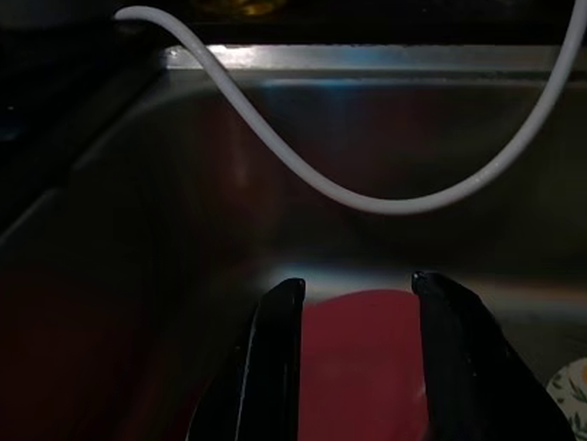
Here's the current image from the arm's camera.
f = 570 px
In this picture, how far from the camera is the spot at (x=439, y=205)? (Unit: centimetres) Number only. 37.8
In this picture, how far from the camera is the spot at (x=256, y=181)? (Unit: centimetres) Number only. 42.1
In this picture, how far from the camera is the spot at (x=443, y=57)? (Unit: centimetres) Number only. 37.8
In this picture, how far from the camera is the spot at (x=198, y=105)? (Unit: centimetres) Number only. 39.4
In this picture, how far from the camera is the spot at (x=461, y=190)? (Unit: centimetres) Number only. 37.6
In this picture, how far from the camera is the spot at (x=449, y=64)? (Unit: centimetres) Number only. 37.6
